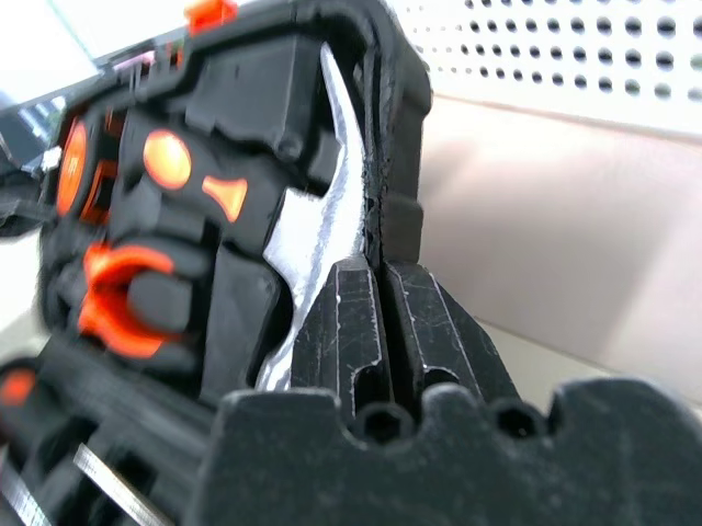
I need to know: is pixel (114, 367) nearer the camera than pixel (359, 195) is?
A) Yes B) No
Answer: B
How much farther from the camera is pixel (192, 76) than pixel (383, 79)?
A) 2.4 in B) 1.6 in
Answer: A
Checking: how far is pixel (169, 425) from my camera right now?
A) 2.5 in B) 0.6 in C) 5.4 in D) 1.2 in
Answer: C
